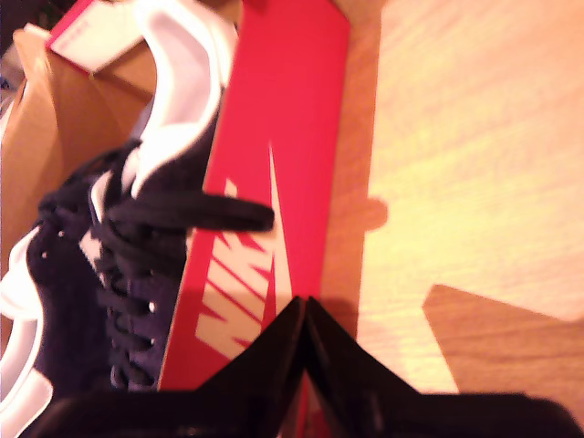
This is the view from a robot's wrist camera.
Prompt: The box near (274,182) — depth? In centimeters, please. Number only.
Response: 19.2

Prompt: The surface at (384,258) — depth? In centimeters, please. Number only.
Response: 19.9

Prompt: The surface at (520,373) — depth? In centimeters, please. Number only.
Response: 14.6

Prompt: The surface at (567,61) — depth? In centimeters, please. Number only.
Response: 17.6

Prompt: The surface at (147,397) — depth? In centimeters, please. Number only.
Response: 5.7

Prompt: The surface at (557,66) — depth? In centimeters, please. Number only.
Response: 17.9

